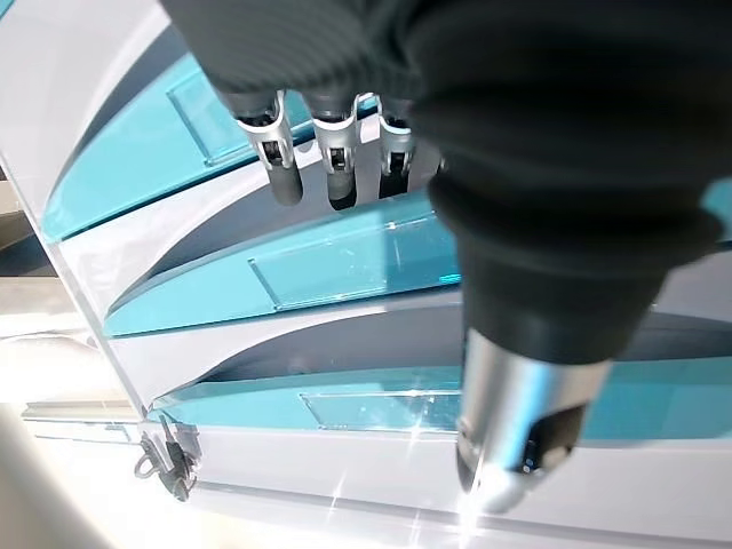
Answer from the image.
Please tell me the depth of the point at (707,508) as seen from the camera. I need it in millimetres.

111 mm

How much larger is the depth of the point at (18,301) than that of the point at (652,477) (millimetres)?

725 mm

camera to the point at (693,342) distance pls
I need it in millimetres.

96 mm

Order the point at (593,479) and the point at (718,288) by distance to the camera: which is closest?

the point at (718,288)

how far is it the point at (718,288) to the point at (593,479)
I need it in millimetres.

73 mm

Kindly provide the distance between the point at (652,477) and the point at (654,468). I need it in millimetres.

4 mm

Roughly how far is the point at (693,342) from the point at (18,301) in the actual scene (millimetres)?

1172 mm

Where along the depth axis is the point at (654,468), counting from the camera (millimetres)?

112 mm

